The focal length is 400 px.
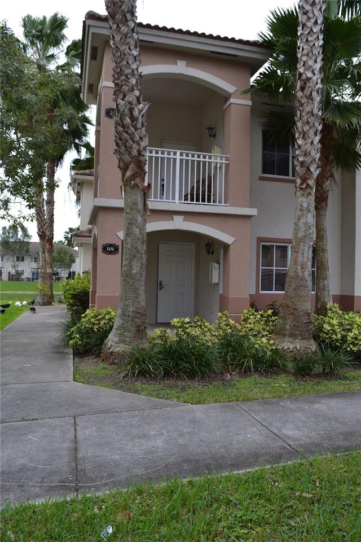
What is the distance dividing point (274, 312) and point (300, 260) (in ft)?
11.2

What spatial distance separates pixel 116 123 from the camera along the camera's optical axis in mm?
7266

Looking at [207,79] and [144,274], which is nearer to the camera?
[144,274]

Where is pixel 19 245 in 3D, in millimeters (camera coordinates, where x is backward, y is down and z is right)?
(-58094, -3649, -23413)

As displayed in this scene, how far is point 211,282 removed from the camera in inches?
429

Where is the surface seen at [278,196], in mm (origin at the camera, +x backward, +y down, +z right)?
(-11766, -2201, 2898)

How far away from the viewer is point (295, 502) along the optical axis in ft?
10.1

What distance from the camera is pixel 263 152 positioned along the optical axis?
1169 cm

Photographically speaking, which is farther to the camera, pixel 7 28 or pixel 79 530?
pixel 7 28

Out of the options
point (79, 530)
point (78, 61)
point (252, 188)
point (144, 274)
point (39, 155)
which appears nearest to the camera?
point (79, 530)

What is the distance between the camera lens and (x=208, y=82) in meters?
9.94

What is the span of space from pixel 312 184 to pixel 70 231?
69.9 meters

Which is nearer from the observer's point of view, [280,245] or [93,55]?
[93,55]

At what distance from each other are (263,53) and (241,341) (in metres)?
7.12

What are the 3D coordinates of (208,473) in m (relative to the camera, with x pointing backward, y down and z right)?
(-3.48, 1.76, 0.25)

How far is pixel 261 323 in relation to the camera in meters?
8.84

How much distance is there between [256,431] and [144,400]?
171 cm

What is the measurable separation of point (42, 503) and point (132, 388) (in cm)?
307

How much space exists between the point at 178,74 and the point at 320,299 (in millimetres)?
6483

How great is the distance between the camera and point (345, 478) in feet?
11.2

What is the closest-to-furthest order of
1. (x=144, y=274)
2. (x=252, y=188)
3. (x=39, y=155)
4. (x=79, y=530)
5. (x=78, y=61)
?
1. (x=79, y=530)
2. (x=144, y=274)
3. (x=39, y=155)
4. (x=252, y=188)
5. (x=78, y=61)

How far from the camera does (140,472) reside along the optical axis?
3.49 metres

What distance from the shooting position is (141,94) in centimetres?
731
